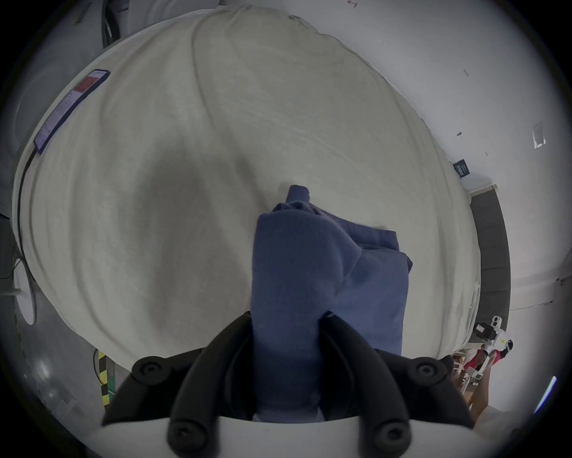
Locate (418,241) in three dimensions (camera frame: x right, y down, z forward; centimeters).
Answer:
(23.5, 2.2, 24.3)

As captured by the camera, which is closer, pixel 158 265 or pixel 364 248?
pixel 158 265

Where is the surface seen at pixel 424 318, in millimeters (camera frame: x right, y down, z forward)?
(276, 178, 234)

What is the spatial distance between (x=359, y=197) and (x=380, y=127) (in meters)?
0.201

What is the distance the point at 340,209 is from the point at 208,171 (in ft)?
0.438

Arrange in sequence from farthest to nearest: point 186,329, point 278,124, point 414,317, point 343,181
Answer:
point 414,317
point 343,181
point 278,124
point 186,329

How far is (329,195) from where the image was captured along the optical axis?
171mm

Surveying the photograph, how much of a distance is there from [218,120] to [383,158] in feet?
0.817

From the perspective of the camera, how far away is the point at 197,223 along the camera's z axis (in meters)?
0.113

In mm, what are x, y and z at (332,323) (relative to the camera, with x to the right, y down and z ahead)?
(23, 46, 73)

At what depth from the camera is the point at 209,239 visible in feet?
0.375

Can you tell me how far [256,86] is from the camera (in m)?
0.160

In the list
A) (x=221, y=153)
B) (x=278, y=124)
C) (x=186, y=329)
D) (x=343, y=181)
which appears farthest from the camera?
(x=343, y=181)

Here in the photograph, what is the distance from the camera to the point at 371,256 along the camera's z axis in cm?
16.6

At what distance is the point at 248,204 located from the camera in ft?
0.436

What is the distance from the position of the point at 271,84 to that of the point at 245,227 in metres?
0.196

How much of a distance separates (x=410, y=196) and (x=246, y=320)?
320 mm

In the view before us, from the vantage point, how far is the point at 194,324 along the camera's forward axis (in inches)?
3.91

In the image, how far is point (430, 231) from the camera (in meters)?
0.277

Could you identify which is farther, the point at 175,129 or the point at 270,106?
the point at 270,106

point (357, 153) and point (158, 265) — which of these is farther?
point (357, 153)

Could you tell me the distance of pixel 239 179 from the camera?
13.4 cm

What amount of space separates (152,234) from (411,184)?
0.391 meters
